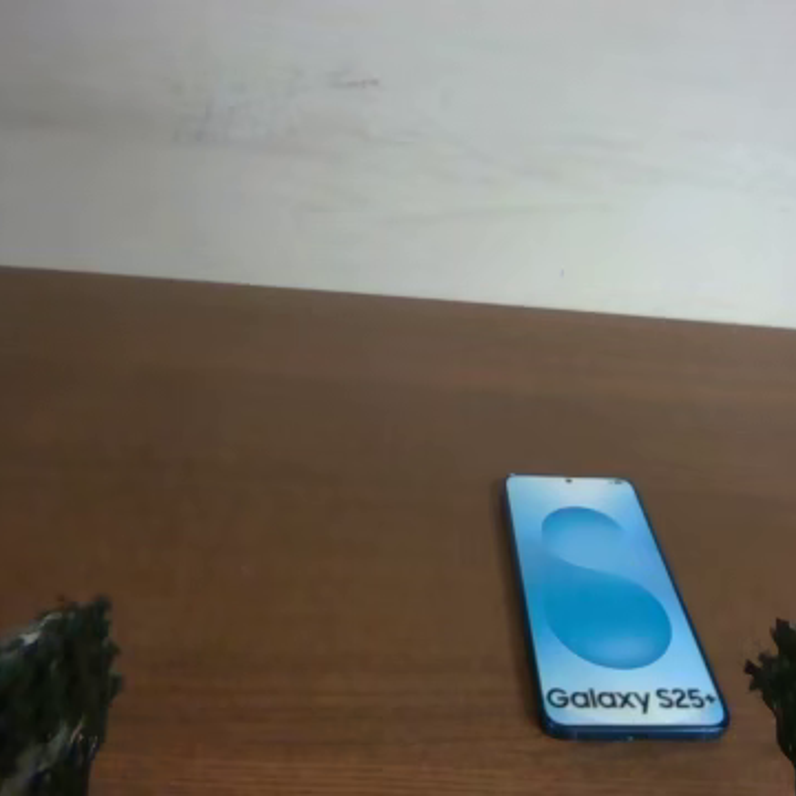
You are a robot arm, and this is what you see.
**For the gripper to line up with the phone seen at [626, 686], what vertical move in the gripper's own frame is needed?**
16.3 cm down

**In the direction the fingers point, how far is the phone ahead of the jaws?**
14.2 cm

**For the next grasp on the phone, shift left or shift right?**
right

